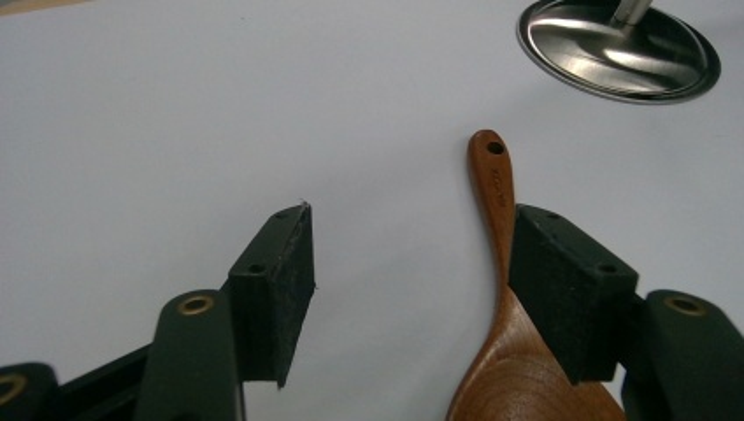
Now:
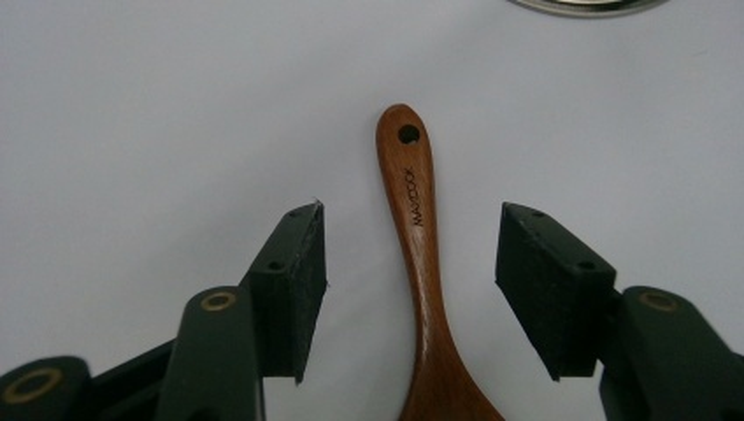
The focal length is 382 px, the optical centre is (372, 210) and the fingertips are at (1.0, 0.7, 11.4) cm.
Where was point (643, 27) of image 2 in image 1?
[672, 114]
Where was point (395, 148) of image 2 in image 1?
[485, 154]
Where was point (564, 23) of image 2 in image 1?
[610, 104]
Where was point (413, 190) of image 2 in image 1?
[498, 183]
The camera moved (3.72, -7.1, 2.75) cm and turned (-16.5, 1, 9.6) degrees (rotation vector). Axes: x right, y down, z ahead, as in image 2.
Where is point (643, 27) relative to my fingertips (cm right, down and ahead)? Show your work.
Same point in image 1: (672, 114)
Lens distortion: small
Corrected for the turn = (672, 114) rotated by (16.5, -1, -9.6) degrees = (672, -71)
Parallax in y = -71 − 27 = -98 px
Pixels from centre = -71 − 210 = -281 px
Depth = (focal length × move down − pixels from centre × move ahead) / parallax = (382 × (-7.1) − (-281) × 2.75) / (-98) = (-2712.2 − (-772.75)) / (-98) = -1939.45 / (-98) = 19.8 cm
Right of the camera ≈ 14.2 cm
Down from the camera ≈ -9.6 cm
Offset = (right, down, depth) − fingertips = (14.2, -9.6, 19.8) − (1.0, 0.7, 11.4) = (13.2, -10.3, 8.4) cm
Between the fingers? no
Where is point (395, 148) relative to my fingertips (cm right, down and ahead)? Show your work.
Same point in image 1: (485, 154)
Lens distortion: small
Corrected for the turn = (485, 154) rotated by (16.5, -1, -9.6) degrees = (467, 14)
Parallax in y = 14 − 148 = -134 px
Pixels from centre = 14 − 210 = -196 px
Depth = (focal length × move down − pixels from centre × move ahead) / parallax = (382 × (-7.1) − (-196) × 2.75) / (-134) = (-2712.2 − (-539)) / (-134) = -2173.2 / (-134) = 16.2 cm
Right of the camera = (x − centre x) × depth / focal length = (395 − 372) × 16.2 / 382 = 1.0 cm
Down from the camera = (y − centre y) × depth / focal length = (148 − 210) × 16.2 / 382 = -2.6 cm
Offset = (right, down, depth) − fingertips = (1.0, -2.6, 16.2) − (1.0, 0.7, 11.4) = (0.0, -3.3, 4.8) cm
Between the fingers? no
